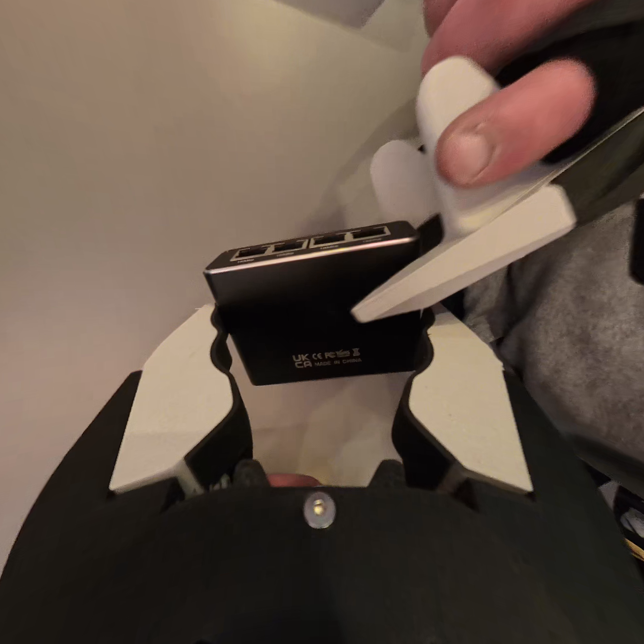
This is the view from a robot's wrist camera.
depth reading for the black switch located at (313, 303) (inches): 4.3
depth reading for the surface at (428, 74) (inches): 2.9
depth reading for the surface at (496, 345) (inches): 12.4
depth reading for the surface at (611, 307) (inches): 8.6
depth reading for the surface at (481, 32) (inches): 3.1
